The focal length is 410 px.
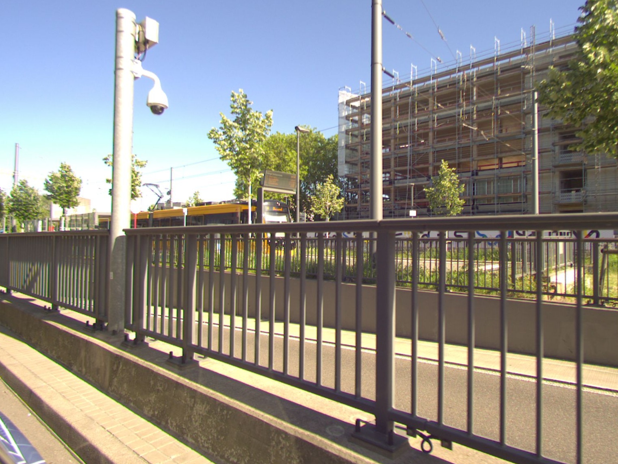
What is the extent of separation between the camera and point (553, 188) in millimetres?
38718

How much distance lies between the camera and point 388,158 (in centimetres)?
5209

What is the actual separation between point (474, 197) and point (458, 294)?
1513 inches

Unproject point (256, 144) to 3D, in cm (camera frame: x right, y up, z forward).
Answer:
(-181, 293, 1403)

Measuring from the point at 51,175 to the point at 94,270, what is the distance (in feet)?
89.3

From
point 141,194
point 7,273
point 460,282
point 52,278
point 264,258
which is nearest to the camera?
point 52,278

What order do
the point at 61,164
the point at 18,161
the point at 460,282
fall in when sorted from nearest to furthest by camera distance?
the point at 460,282, the point at 61,164, the point at 18,161

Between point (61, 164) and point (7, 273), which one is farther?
point (61, 164)

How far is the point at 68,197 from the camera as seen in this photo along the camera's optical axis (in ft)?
89.9

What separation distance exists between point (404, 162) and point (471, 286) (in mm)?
48035

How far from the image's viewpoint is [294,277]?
35.6 ft

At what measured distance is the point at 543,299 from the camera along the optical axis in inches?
259

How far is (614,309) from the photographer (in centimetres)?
566

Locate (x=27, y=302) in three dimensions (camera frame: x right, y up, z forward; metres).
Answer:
(-4.18, -1.02, 6.22)

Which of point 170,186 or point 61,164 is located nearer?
point 61,164

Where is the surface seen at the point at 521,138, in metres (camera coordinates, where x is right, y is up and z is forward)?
(21.95, 9.41, 40.89)

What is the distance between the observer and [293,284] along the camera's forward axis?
10188mm

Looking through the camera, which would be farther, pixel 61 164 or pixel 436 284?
pixel 61 164

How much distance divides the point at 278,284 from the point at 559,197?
3784 centimetres

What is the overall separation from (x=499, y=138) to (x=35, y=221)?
4418 centimetres

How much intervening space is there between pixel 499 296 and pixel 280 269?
6115 mm

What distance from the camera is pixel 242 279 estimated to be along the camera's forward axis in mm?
11552

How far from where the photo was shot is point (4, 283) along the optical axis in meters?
6.91
